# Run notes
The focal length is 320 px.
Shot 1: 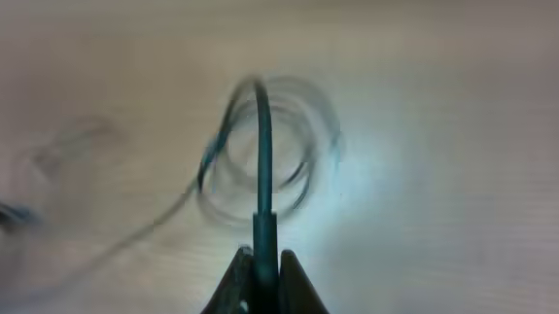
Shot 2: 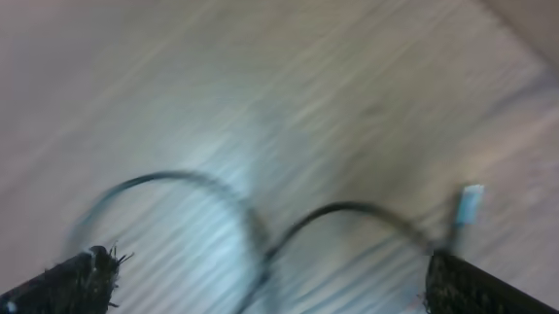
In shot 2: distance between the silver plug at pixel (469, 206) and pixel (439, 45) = 12.2 centimeters.
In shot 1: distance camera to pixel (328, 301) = 41.0 centimeters.
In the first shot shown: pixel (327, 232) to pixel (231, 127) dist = 20.4 centimeters.
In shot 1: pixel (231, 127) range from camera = 47.3 centimeters.
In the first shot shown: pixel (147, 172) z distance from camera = 48.1 centimeters.
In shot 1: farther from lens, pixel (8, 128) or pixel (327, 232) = Pixel (8, 128).
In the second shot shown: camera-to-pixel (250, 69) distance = 24.0 centimeters.
